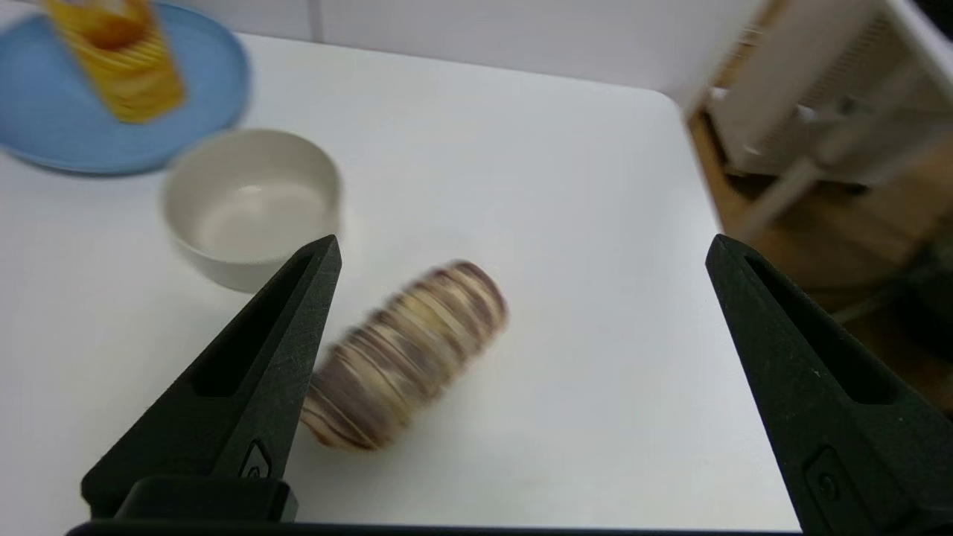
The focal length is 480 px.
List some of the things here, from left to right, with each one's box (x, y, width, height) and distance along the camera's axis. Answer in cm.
1. blue plate: [0, 4, 249, 170]; 38.9 cm
2. yellow snack packet: [46, 0, 139, 123]; 35.4 cm
3. white bowl: [162, 130, 179, 163]; 37.0 cm
4. striped brown pastry: [301, 261, 207, 189]; 28.0 cm

